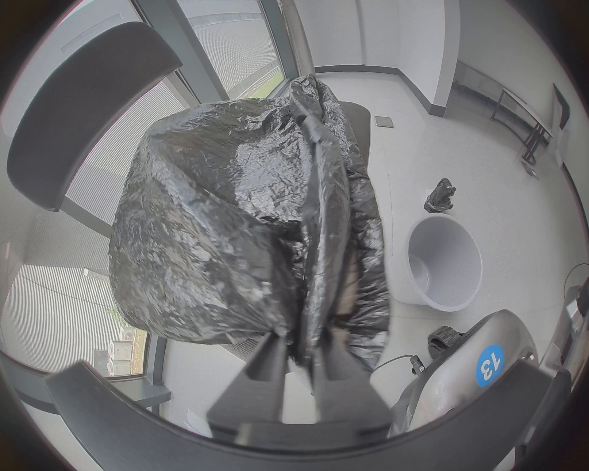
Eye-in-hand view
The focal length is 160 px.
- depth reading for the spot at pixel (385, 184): 63.9 centimeters
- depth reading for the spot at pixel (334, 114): 16.0 centimeters
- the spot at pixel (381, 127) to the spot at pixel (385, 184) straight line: 50.6 centimeters
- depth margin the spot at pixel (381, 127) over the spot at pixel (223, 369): 33.8 centimeters
